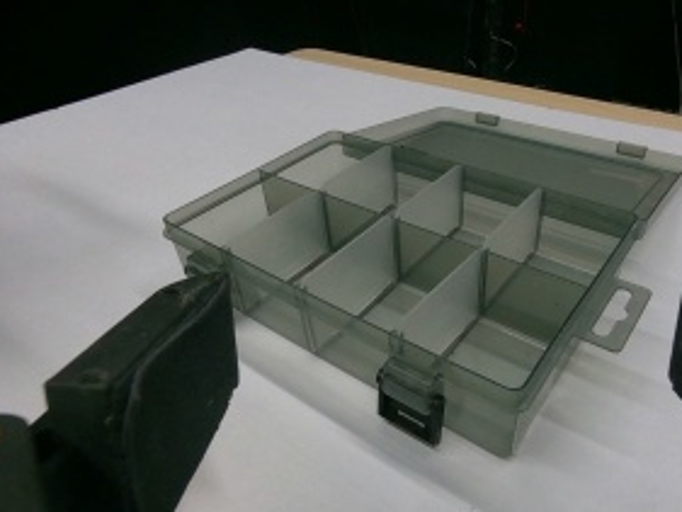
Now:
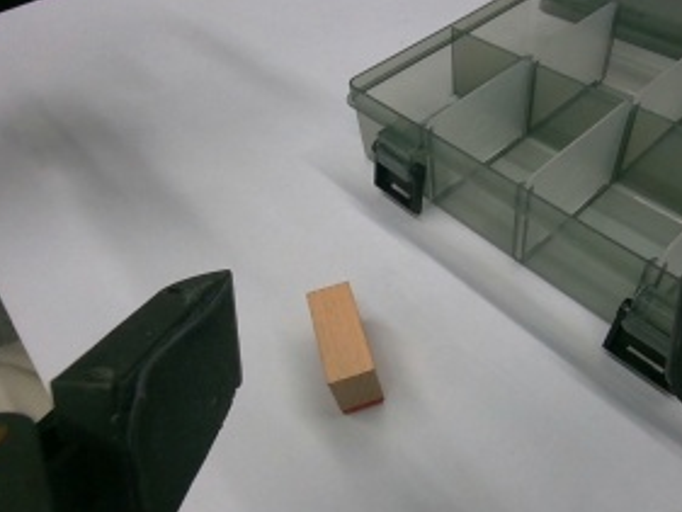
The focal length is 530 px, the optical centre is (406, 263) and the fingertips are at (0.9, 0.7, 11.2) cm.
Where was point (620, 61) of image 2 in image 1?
[408, 189]
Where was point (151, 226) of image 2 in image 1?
out of view
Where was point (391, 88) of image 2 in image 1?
[205, 222]
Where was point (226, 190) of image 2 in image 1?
[53, 319]
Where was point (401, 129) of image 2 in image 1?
[206, 253]
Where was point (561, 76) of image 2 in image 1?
[345, 202]
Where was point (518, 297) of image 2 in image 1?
[312, 384]
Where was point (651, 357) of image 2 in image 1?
[416, 417]
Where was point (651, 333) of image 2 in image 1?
[408, 395]
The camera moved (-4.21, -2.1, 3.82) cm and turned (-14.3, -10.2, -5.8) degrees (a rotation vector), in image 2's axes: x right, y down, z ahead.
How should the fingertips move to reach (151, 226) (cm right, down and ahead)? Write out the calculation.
Match in image 1: out of view, so can't triangulate
Depth ≈ 23.9 cm
Right of the camera = (x − centre x) × depth ÷ focal length = (151 − 406) × 23.9 ÷ 530 = -11.5 cm
Down from the camera = (y − centre y) × depth ÷ focal length = (226 − 263) × 23.9 ÷ 530 = -1.7 cm
Offset = (right, down, depth) − fingertips = (-11.5, -1.7, 23.9) − (0.9, 0.7, 11.2) = (-12.4, -2.4, 12.7) cm
Between the fingers? no
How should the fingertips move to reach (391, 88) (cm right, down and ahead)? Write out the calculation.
Match in image 1: (205, 222)
Lens distortion: small
With the camera's turn undone = (205, 222) rotated by (14.3, 10.2, 5.8) degrees = (311, 73)
Parallax in x = 311 − 391 = -80 px
Pixels from centre = 311 − 406 = -95 px
Depth = (focal length × move right − pixels from centre × move ahead) ÷ parallax = (530 × (-4.21) − (-95) × 3.82) ÷ (-80) = (-2231.3 − (-362.9)) ÷ (-80) = -1868.4 ÷ (-80) = 23.4 cm
Right of the camera = (x − centre x) × depth ÷ focal length = (391 − 406) × 23.4 ÷ 530 = -0.7 cm
Down from the camera = (y − centre y) × depth ÷ focal length = (88 − 263) × 23.4 ÷ 530 = -7.7 cm
Offset = (right, down, depth) − fingertips = (-0.7, -7.7, 23.4) − (0.9, 0.7, 11.2) = (-1.6, -8.4, 12.2) cm
Between the fingers? no
